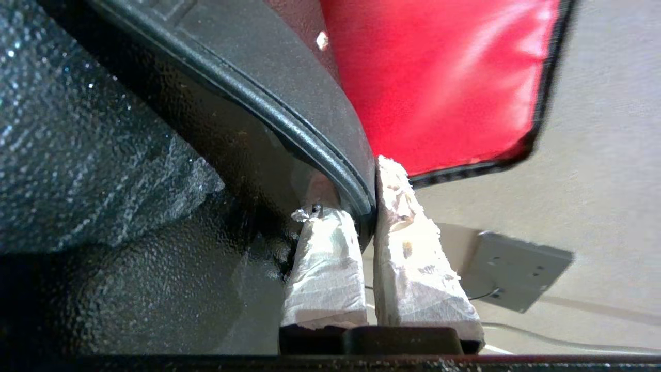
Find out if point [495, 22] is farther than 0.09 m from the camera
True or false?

True.

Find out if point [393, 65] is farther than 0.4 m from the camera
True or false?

False.

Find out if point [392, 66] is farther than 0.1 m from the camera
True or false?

True.

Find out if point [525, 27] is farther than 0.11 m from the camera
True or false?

True.

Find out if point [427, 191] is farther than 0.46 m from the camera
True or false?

False.

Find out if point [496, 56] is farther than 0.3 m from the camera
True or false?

False.

